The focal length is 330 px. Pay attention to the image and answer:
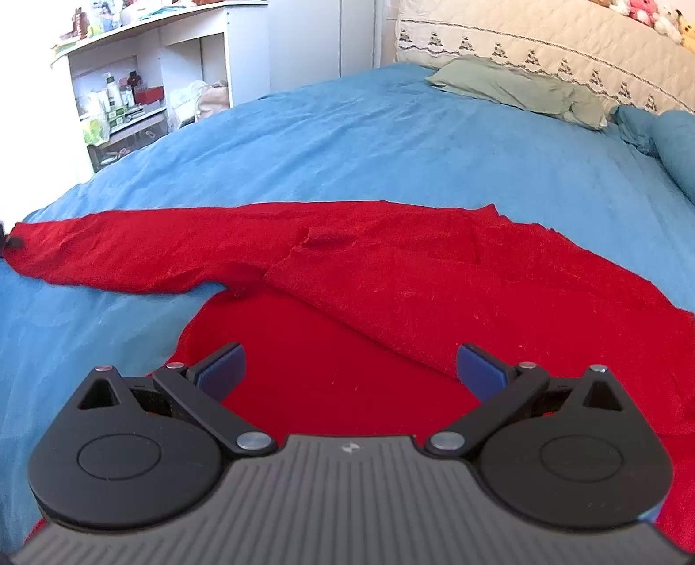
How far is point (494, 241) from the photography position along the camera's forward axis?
1.021ft

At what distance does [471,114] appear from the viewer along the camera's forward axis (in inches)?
29.30

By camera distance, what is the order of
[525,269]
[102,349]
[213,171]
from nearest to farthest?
1. [102,349]
2. [525,269]
3. [213,171]

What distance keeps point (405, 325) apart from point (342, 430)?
9.0 cm

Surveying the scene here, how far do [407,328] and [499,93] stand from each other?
1.053 meters

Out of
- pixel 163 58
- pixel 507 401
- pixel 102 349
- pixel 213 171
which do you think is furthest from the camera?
pixel 163 58

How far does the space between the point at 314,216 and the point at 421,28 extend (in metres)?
1.607

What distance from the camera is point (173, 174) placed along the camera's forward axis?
0.423 metres

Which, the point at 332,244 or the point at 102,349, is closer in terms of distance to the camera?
the point at 102,349

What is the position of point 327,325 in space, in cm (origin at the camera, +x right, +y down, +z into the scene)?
(-1.4, 3.0, 23.3)

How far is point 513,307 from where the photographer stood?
0.244 m

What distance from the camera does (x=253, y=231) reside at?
318 mm

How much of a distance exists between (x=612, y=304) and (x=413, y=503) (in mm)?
321

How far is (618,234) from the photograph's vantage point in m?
0.351

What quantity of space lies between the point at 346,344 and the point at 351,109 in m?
0.653

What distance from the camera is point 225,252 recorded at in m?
0.292

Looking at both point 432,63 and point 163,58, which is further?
point 432,63

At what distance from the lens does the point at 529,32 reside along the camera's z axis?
3.271 ft

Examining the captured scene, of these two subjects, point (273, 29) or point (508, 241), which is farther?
point (273, 29)

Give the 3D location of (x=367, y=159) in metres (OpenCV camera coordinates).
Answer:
(0.029, -0.183, 0.467)

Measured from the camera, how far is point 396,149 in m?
0.505

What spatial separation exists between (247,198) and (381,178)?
175 millimetres

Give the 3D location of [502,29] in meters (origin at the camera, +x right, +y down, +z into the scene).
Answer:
(0.718, -1.175, 1.067)
